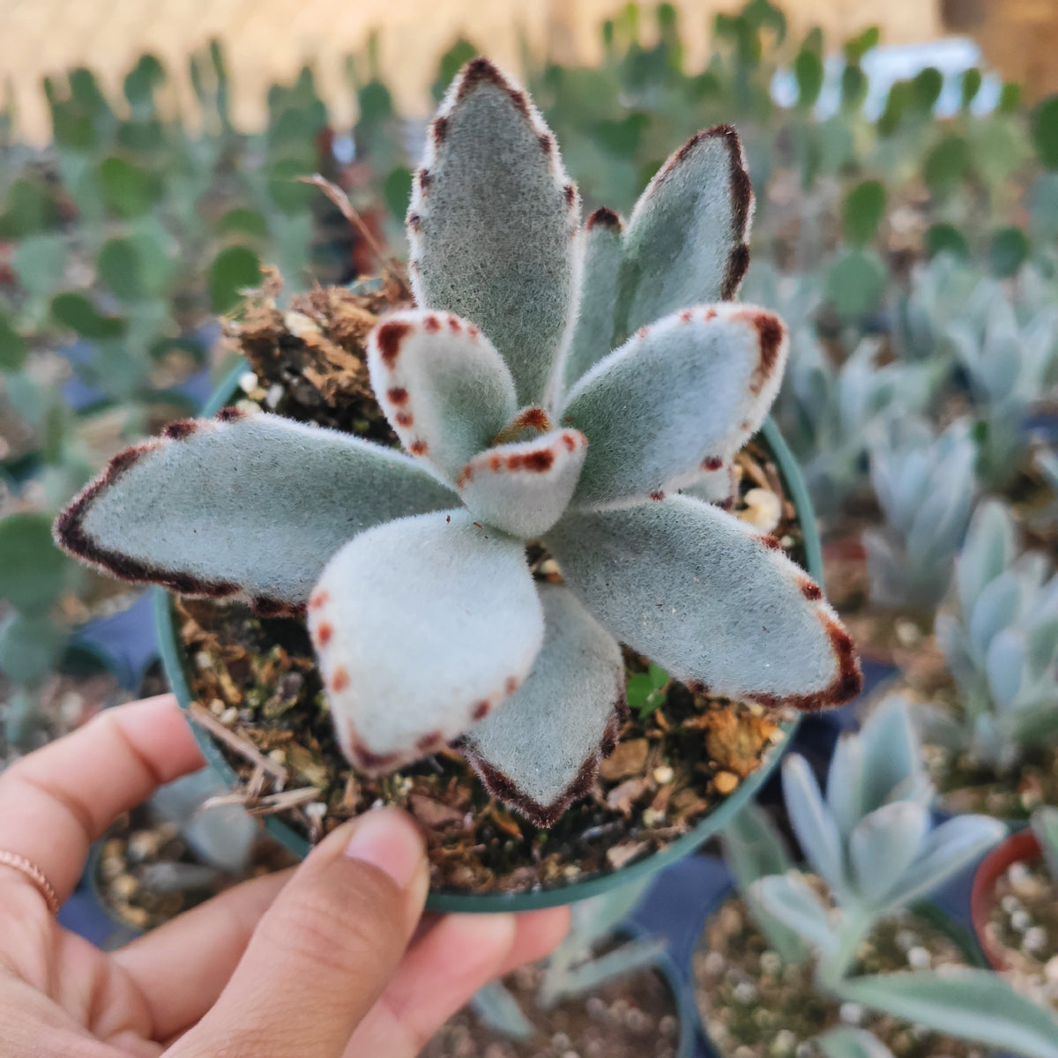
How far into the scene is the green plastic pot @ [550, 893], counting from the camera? The depth of the green plastic pot @ [550, 893] is 21.3 centimeters.
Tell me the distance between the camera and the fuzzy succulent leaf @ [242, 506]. The distance from the camera to the fuzzy succulent leaf @ [242, 506] is 18.3 centimeters.
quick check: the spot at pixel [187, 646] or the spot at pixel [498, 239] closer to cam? Comparing the spot at pixel [187, 646] and the spot at pixel [498, 239], the smaller distance from the camera belongs to the spot at pixel [498, 239].
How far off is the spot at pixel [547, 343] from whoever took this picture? Measured from the camera, the spot at pixel [547, 343] is 19.0 centimeters away.
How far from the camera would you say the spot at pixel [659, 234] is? From the look of it, the spot at pixel [659, 234] is 19.7 centimeters from the camera.
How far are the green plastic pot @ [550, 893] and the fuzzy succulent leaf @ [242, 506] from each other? The Euclidean distance from the green plastic pot @ [550, 893] to the fuzzy succulent leaf @ [242, 506] measures 8.5 centimeters.
